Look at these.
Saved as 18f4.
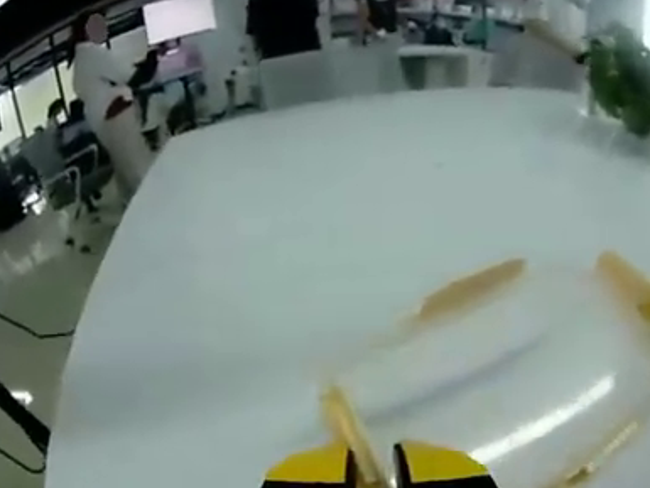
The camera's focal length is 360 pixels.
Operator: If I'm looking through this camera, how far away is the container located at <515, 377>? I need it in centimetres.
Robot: 19.8 cm
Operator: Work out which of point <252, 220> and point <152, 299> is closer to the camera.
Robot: point <152, 299>
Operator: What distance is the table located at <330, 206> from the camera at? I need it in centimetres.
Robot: 45.2 cm
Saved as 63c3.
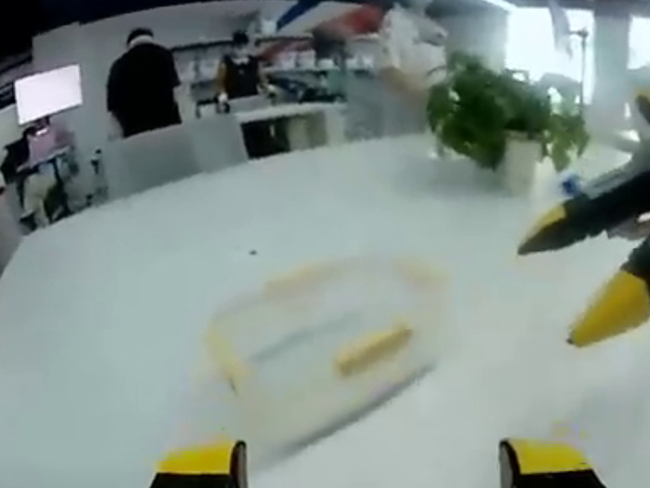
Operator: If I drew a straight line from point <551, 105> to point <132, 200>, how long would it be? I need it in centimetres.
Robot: 106.2 cm
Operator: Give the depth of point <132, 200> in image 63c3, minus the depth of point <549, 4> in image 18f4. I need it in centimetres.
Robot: -17.5 cm
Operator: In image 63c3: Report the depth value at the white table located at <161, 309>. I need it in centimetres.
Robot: 39.6 cm
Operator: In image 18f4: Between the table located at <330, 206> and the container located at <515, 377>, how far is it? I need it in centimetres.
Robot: 31.0 cm
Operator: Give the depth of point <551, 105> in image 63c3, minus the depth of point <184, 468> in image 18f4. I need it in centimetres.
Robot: 43.6 cm
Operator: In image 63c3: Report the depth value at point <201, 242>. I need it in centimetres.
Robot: 56.1 cm
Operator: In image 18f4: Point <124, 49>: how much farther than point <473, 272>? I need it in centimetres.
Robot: 317.0 cm
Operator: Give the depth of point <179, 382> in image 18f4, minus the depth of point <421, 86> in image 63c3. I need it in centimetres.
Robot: -117.5 cm
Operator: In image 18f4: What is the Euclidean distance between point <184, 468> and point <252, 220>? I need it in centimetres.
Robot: 31.4 cm
